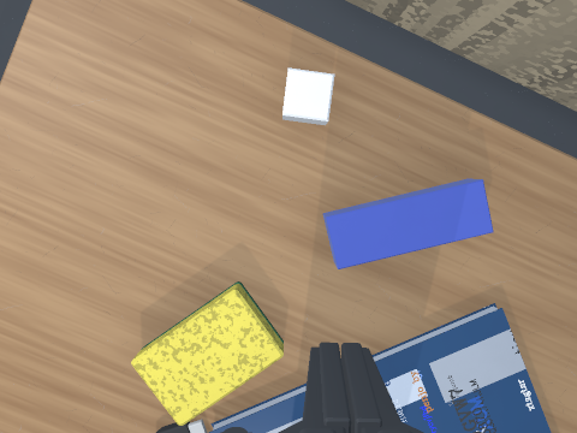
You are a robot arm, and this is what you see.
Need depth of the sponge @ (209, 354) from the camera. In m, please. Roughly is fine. The distance between the lens and the sponge @ (209, 354) is 0.34 meters.
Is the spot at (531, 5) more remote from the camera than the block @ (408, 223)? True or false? true
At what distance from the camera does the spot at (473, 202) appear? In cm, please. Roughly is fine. From where the picture was taken, the spot at (473, 202) is about 33 centimeters away.
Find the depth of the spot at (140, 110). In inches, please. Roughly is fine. The spot at (140, 110) has a depth from the camera of 14 inches.
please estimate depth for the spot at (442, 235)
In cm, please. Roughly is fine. From where the picture was taken, the spot at (442, 235) is about 33 centimeters away.
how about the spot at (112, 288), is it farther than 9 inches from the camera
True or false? true
